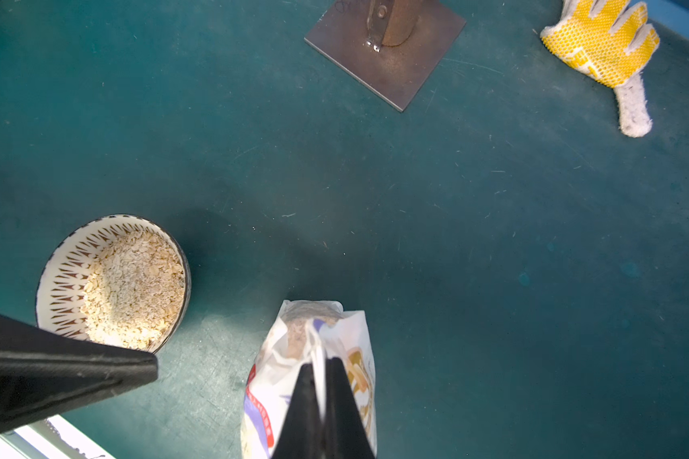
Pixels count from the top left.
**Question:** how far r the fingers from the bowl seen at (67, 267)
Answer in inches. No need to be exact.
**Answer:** About 9 in straight-line.

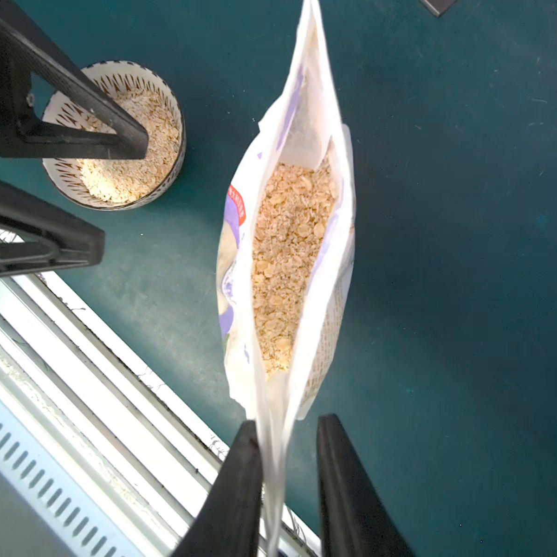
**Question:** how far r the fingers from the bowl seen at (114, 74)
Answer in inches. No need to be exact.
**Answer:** About 11 in straight-line.

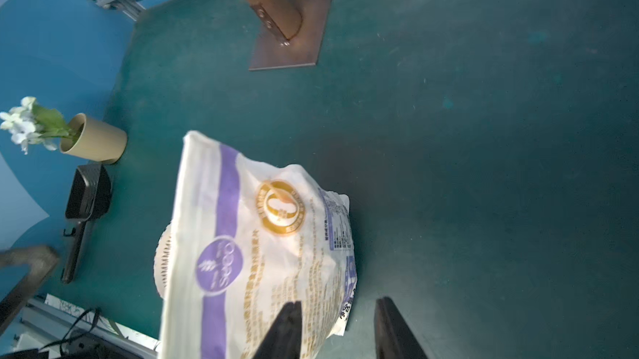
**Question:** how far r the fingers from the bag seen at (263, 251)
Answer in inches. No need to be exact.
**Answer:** About 3 in straight-line.

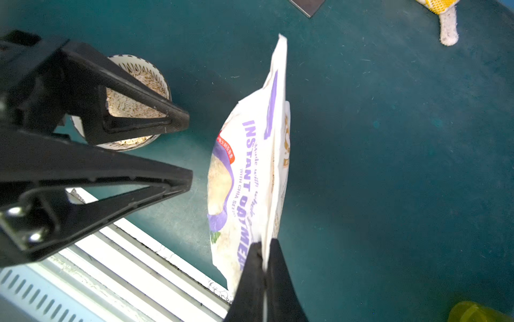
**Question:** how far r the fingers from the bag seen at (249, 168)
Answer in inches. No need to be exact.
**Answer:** About 2 in straight-line.

